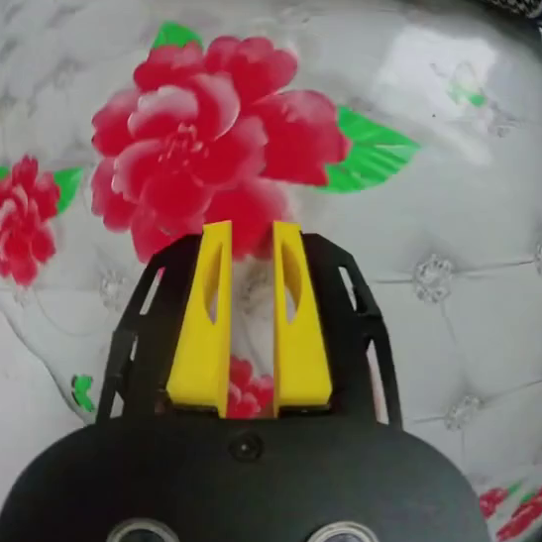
Q: Would you say the point at (261, 76) lies more than 7cm from where the camera is? (yes/no)
A: Yes.
Q: Length of the straight line joining the point at (76, 127) and the point at (244, 152)? Round it. Tell me briefly.
A: Roughly 17cm in a straight line.
Q: Depth reading at the point at (162, 131)? Round it. Answer in a sentence.
A: Its depth is about 19cm.
Q: Compute the depth of the point at (251, 340) in camera coordinates. Round it. Tell me briefly.
A: Looks like 20cm.
Q: I'd like the distance from the camera to the point at (244, 152). Round it. Tell me briefly.
A: 19cm, roughly.
Q: So how far away from us is the point at (76, 127) in this picture? Round it. Answer in a sentence.
A: The camera is 20cm from the point at (76, 127).
Q: Distance of the point at (268, 380) from the lens? Round it. Tell me briefly.
A: Maybe 20cm.
